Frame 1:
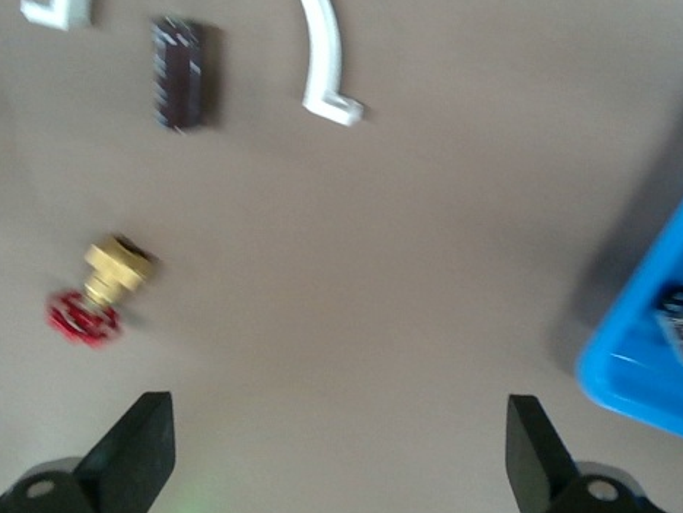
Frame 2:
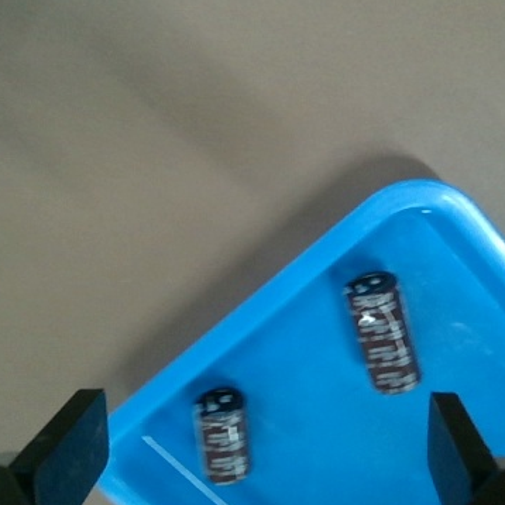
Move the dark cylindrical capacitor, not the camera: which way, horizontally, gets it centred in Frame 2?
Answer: Left.
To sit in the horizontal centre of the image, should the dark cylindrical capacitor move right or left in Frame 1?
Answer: Right.
